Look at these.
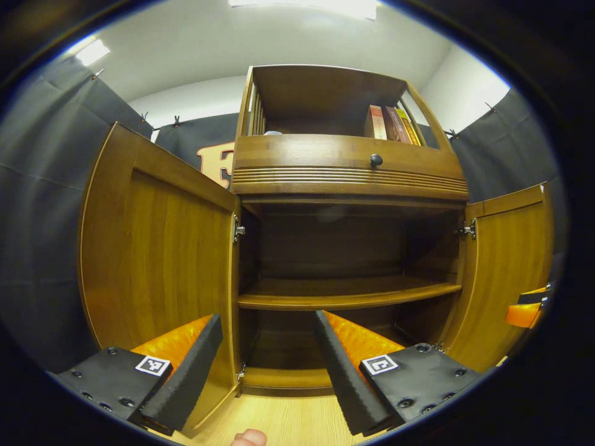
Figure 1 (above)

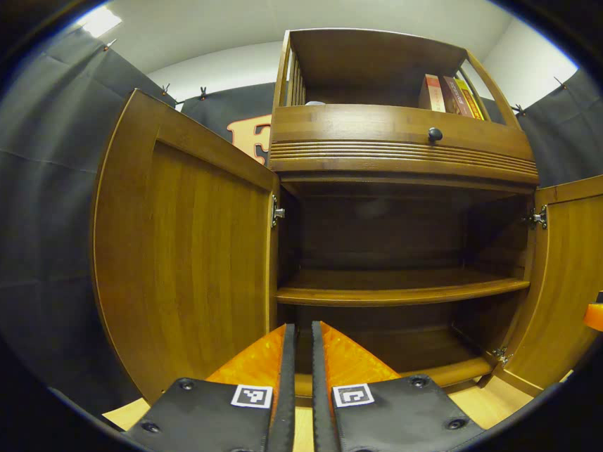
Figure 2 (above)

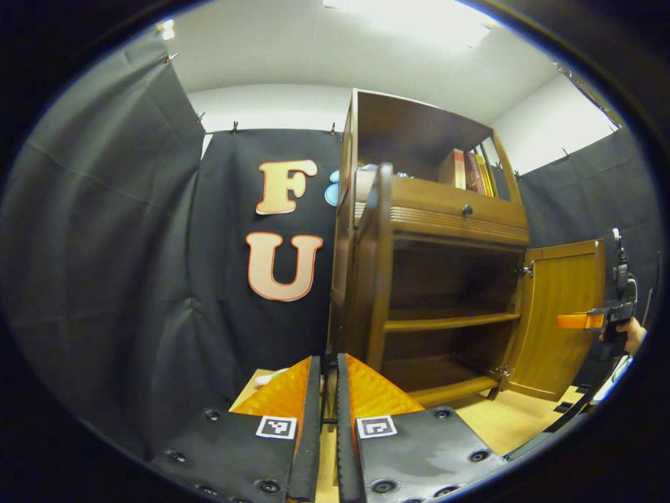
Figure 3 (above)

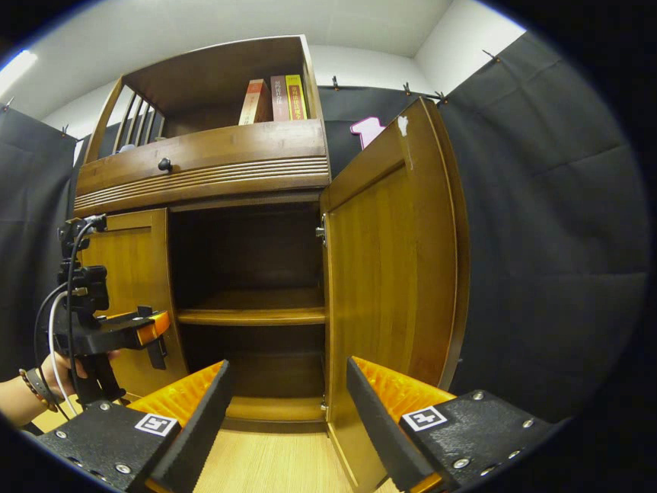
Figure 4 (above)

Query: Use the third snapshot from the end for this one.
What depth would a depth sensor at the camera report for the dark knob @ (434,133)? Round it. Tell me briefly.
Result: Depth: 30 cm.
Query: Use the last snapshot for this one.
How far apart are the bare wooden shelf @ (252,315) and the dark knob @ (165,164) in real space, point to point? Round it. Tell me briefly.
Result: It's about 35 cm.
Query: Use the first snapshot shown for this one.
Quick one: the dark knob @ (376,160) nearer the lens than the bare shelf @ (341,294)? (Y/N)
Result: Y
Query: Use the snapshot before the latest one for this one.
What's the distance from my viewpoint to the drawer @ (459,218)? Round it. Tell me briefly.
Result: It's 49 cm away.
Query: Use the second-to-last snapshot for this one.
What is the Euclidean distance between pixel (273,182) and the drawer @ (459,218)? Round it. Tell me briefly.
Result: roughly 79 cm
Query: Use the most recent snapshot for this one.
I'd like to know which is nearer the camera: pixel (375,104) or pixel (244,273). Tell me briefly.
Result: Pixel (244,273) is in front.
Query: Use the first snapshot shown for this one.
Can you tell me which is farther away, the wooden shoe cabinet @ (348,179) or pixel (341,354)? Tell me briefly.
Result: I think the wooden shoe cabinet @ (348,179).
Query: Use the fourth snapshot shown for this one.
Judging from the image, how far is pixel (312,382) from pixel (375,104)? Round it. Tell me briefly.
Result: Somewhere around 132 cm.
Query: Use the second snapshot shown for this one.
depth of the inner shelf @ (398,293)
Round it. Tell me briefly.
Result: 36 cm or so.
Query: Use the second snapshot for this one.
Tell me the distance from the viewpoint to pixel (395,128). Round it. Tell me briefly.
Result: About 33 cm from the camera.
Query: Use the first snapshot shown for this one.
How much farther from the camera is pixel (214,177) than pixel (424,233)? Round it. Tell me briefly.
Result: Looks like 30 cm.
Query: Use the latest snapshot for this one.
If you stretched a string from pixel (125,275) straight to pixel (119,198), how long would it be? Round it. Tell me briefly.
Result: Roughly 17 cm.
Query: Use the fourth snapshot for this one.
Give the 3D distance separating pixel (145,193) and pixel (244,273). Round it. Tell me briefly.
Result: ~48 cm
